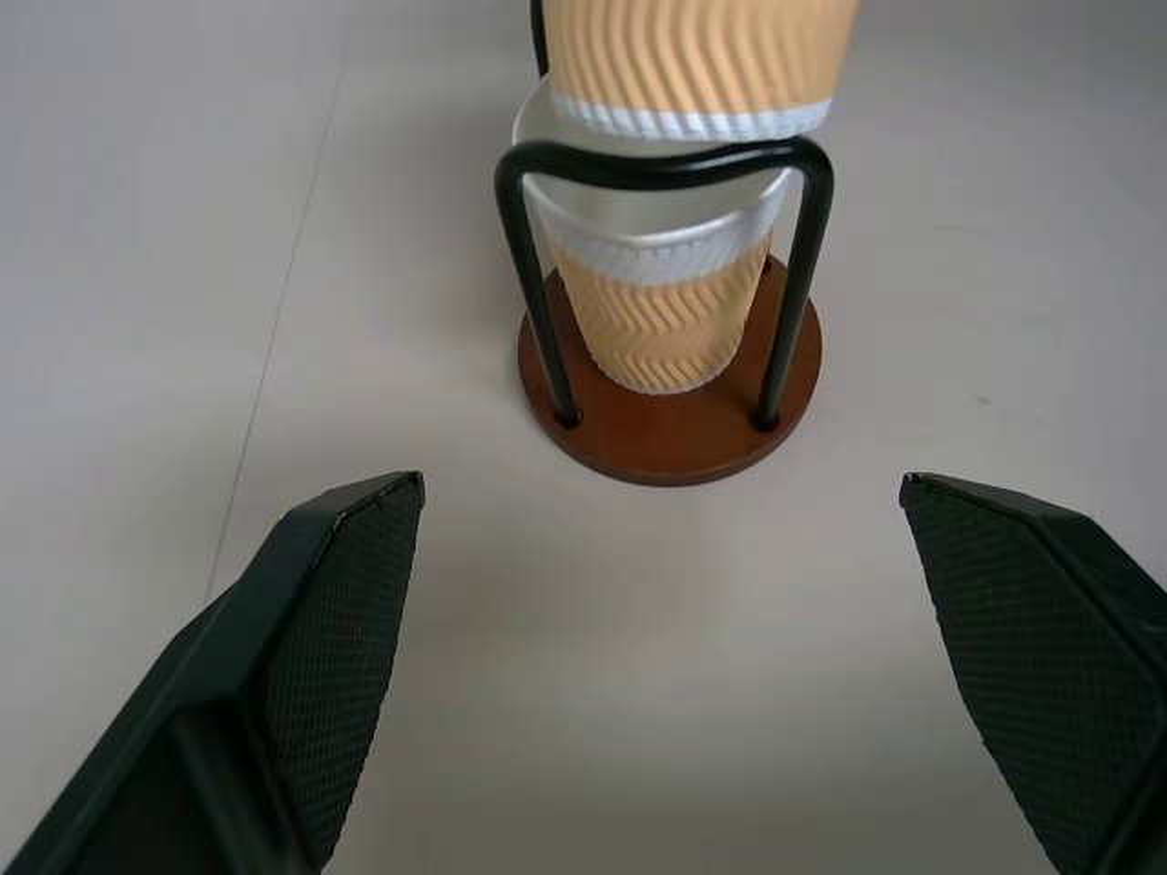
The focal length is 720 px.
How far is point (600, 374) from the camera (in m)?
0.24
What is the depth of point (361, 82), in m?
0.34
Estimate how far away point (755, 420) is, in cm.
22.3
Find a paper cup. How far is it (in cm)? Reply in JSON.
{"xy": [715, 72], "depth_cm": 12.0}
